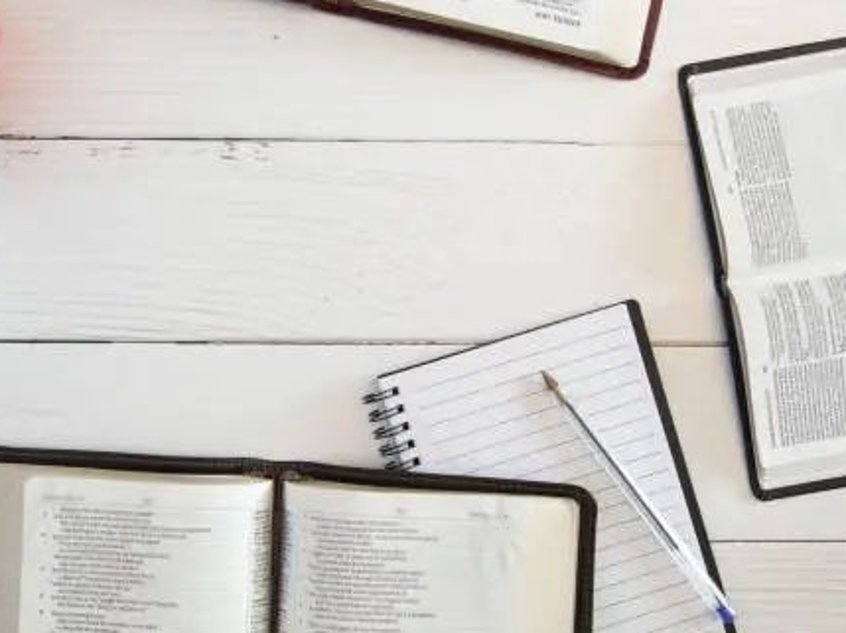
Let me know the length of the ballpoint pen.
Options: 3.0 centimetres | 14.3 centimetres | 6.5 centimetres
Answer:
14.3 centimetres
